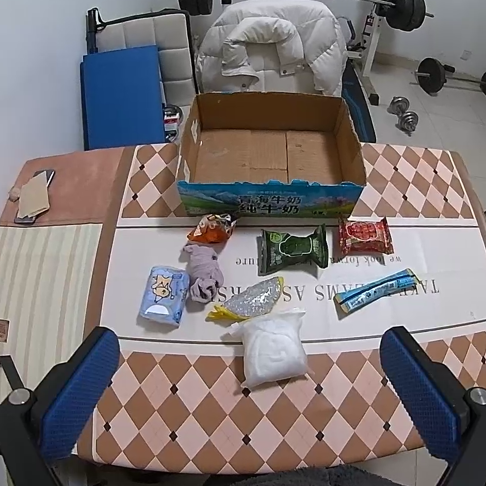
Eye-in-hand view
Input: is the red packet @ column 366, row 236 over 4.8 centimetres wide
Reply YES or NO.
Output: YES
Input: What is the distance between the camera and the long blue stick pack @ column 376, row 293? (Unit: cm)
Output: 53.6
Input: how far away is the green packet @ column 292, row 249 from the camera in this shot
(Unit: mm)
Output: 565
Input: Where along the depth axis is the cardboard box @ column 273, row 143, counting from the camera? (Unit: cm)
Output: 72.1
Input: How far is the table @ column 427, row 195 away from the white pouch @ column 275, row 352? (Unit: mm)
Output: 518
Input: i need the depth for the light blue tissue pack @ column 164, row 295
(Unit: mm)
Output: 530
